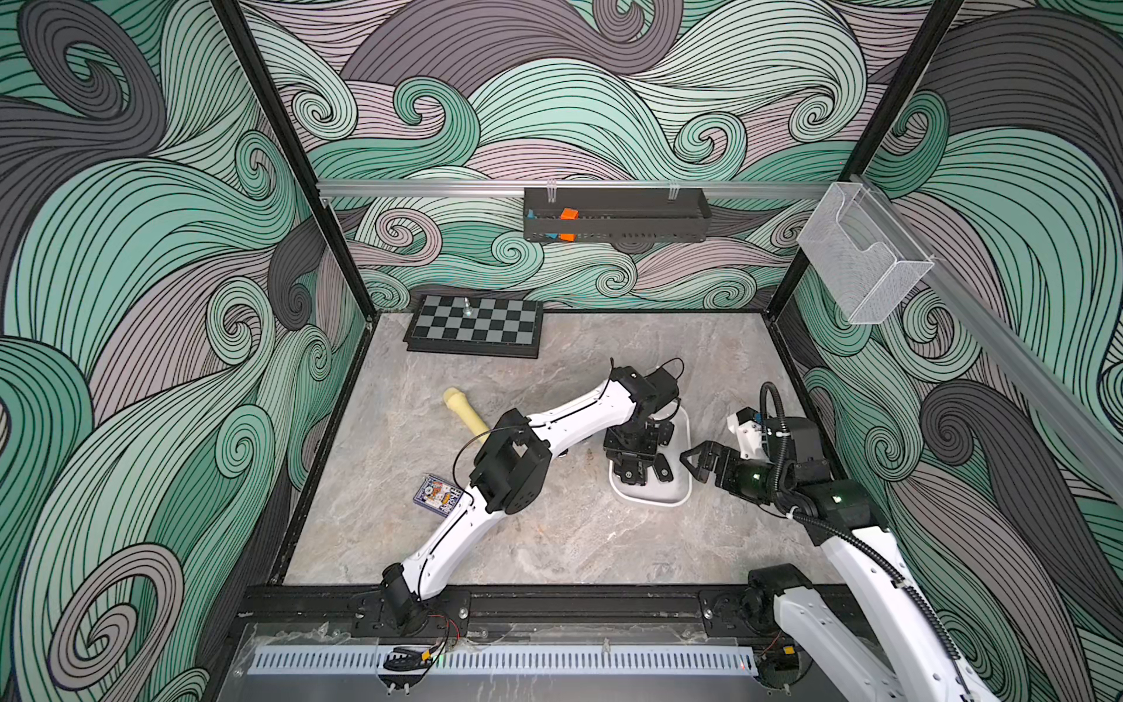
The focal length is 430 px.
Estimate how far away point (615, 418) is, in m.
0.664
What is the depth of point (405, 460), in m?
0.945
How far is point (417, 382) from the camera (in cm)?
107.6
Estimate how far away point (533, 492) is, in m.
0.594
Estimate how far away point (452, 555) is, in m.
0.619
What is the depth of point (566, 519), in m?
0.860
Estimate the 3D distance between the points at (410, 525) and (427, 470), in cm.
11.7
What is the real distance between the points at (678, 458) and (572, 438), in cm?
42.5
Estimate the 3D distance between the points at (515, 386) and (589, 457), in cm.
26.0
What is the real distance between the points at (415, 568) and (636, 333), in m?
0.795
